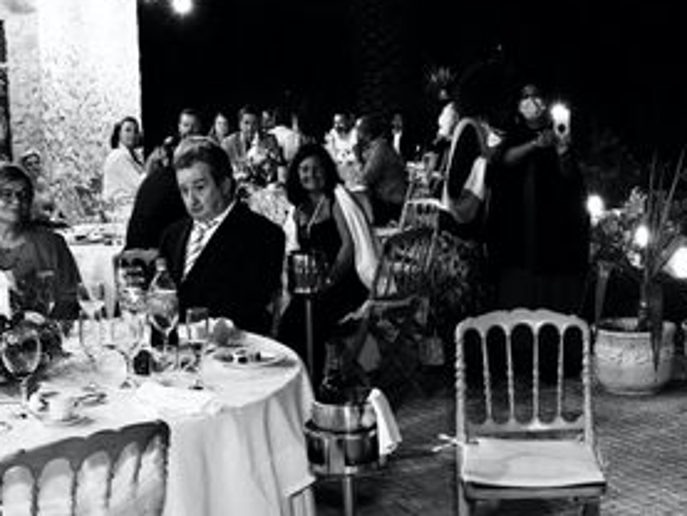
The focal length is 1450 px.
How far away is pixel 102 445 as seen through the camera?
3.35 metres

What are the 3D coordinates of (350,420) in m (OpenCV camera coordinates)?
(0.02, 0.46, 4.13)

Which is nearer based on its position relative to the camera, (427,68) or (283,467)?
(283,467)

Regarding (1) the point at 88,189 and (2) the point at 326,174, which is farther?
(1) the point at 88,189

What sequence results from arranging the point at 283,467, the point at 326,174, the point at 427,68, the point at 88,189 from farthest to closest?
the point at 427,68
the point at 88,189
the point at 326,174
the point at 283,467

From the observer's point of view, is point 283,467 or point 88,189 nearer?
point 283,467

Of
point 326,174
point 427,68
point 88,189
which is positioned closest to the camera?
point 326,174

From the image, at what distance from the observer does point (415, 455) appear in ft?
21.9

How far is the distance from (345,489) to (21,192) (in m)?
1.77

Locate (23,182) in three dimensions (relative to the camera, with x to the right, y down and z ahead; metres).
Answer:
(-1.11, -0.26, 5.25)

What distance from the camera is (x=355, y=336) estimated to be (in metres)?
5.47

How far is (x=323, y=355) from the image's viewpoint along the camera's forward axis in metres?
6.04

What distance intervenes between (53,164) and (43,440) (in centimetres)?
997

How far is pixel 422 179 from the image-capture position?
1209 cm

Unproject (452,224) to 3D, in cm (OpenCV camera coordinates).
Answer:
(62, -19, 826)

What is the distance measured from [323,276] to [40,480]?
237 centimetres

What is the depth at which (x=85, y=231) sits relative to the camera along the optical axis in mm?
8400

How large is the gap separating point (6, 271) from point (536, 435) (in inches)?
75.7

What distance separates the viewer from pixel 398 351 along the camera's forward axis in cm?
758

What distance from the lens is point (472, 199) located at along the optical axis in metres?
8.02

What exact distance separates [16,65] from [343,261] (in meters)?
7.78

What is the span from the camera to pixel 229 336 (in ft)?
15.9

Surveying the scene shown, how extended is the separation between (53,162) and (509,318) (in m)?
9.27
